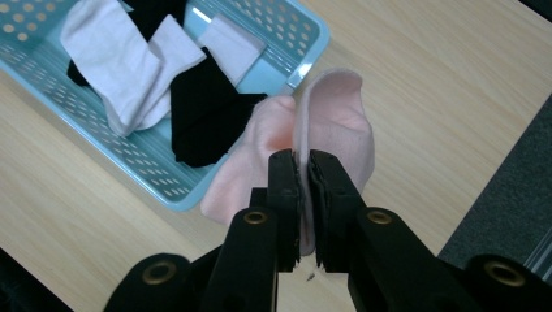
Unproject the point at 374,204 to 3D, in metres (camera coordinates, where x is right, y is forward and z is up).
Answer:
(0.111, 0.314, -0.053)

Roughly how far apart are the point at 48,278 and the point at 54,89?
0.204 meters

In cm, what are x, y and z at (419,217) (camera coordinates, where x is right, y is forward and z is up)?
(16.1, 31.3, -6.8)

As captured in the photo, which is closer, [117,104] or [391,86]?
[117,104]

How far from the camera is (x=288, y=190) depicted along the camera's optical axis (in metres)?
0.079

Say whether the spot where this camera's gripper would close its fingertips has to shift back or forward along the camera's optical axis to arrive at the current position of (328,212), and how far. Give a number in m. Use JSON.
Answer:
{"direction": "back", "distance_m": 0.035}

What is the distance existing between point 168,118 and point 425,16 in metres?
0.327

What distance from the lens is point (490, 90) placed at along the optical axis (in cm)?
32.7

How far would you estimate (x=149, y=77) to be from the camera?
0.297 m

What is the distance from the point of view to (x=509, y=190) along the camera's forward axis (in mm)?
978

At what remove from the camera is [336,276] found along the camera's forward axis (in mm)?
305

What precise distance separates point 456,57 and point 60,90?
439 millimetres

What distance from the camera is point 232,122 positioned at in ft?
1.014

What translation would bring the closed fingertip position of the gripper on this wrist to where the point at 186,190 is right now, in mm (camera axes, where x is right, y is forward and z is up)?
(-101, 182, -27)

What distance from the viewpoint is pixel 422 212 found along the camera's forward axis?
0.313 meters

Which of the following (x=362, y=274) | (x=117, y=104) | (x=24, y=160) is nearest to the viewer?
(x=362, y=274)

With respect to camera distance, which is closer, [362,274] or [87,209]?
[362,274]

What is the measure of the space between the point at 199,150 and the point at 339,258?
0.248m

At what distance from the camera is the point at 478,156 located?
0.320 metres

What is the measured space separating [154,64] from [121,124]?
0.071m

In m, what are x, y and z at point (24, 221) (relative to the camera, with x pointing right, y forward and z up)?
(-0.279, 0.312, -0.072)

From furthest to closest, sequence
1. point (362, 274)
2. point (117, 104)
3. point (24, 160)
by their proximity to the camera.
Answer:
point (24, 160), point (117, 104), point (362, 274)

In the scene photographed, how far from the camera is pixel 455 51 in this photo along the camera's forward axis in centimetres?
33.2

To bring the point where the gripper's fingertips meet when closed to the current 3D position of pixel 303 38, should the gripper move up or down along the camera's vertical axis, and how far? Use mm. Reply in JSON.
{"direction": "up", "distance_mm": 127}

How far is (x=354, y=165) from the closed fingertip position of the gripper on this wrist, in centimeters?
5.1

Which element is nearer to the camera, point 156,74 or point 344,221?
point 344,221

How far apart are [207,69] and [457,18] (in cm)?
30.2
